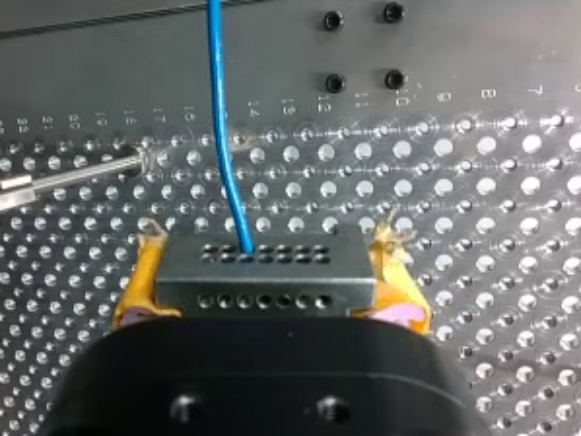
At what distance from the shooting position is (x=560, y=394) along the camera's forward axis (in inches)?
12.20

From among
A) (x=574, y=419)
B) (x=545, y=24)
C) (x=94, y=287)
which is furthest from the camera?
(x=94, y=287)

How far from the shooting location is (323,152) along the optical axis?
1.041 feet

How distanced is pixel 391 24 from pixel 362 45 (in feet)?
0.056

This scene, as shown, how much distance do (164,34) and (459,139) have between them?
171 mm

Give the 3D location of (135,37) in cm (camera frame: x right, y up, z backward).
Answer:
(-8.9, 10.3, -33.3)

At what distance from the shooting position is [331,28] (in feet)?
0.966

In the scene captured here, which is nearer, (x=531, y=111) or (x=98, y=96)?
(x=531, y=111)

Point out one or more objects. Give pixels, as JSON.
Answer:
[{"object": "connector", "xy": [261, 269]}]

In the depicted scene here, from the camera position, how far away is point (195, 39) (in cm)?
32.2

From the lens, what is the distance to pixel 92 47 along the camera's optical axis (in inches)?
13.50

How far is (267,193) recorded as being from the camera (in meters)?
0.332

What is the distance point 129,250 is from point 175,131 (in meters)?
0.086

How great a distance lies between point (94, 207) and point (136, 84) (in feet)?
0.280

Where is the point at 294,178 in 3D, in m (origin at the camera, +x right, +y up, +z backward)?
(0.002, 0.022, -0.325)

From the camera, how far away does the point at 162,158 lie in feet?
1.146

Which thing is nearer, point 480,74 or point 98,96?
point 480,74

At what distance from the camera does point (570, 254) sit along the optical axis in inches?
11.50
